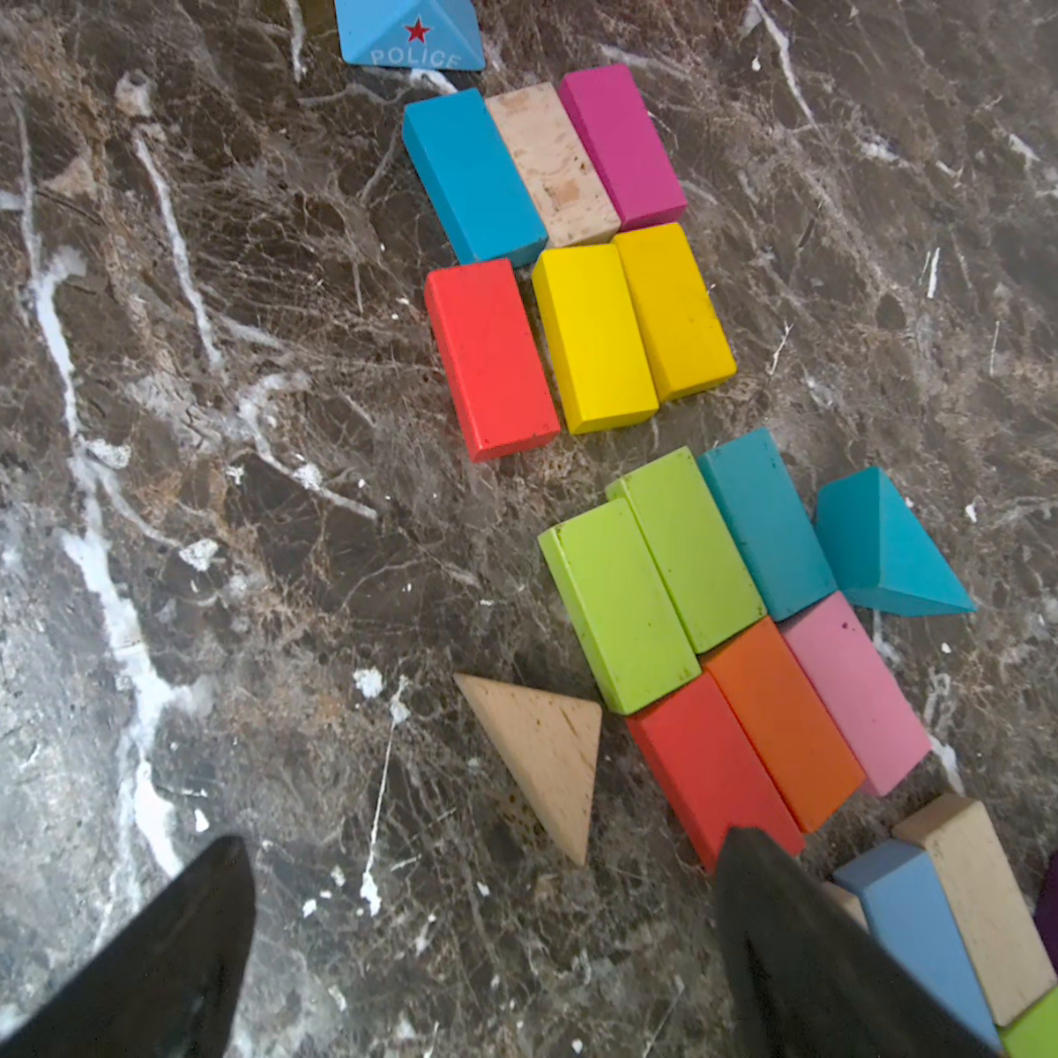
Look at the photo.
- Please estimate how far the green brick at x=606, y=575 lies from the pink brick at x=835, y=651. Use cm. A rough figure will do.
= 9
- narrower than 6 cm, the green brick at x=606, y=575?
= Yes
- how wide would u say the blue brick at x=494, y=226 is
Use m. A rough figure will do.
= 0.03
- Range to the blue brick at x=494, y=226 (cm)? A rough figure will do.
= 21
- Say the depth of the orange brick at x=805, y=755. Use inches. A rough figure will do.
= 8
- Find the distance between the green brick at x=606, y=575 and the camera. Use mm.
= 192
